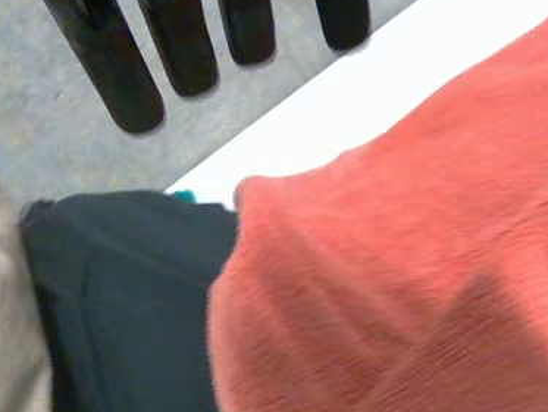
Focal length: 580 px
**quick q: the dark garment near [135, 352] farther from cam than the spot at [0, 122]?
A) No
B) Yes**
A

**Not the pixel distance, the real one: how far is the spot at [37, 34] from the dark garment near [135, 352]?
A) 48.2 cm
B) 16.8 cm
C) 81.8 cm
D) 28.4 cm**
A

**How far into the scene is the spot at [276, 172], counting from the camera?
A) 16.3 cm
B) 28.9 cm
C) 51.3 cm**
C

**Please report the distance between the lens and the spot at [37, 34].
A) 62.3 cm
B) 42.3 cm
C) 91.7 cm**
A

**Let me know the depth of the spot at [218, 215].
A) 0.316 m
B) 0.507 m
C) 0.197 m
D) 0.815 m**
A

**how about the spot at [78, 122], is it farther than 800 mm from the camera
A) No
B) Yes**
A

